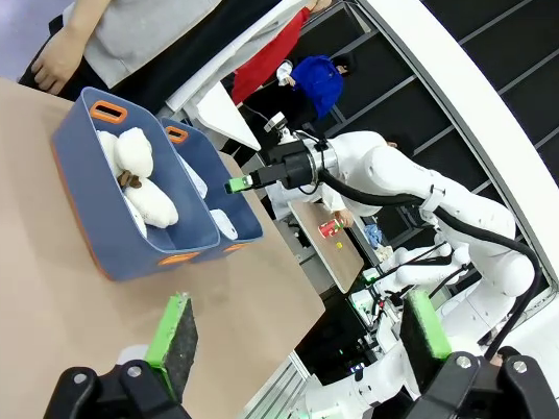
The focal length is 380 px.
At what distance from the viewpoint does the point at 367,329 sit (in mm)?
1984

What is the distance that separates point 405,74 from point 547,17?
1.955m

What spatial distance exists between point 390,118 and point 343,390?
3621mm

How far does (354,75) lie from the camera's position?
166.75 inches

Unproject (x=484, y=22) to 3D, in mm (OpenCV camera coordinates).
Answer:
(2332, -2150, 3524)

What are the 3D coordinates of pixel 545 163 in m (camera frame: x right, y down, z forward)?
(2.699, -0.459, 3.159)

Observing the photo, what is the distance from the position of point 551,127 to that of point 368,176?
3.736 m

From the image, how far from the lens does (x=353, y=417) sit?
0.912 meters

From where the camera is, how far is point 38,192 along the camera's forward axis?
423mm

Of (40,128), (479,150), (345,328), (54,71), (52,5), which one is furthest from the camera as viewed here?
(479,150)

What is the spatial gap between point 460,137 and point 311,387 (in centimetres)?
351.4

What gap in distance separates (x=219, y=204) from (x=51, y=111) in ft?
1.347

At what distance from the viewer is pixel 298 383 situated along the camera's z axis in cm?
98.6

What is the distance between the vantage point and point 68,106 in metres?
0.573

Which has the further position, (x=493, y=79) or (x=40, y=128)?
(x=493, y=79)

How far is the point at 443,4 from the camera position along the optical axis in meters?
3.741

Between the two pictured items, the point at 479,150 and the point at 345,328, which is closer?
the point at 345,328

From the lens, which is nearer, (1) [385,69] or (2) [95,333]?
(2) [95,333]

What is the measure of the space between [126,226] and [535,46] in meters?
4.529

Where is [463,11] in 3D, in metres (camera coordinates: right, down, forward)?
(2.132, -2.314, 3.638)

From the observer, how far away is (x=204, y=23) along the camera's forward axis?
2.387 ft

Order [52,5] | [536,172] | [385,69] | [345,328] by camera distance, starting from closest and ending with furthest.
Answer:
[345,328]
[52,5]
[536,172]
[385,69]

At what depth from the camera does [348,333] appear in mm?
2015
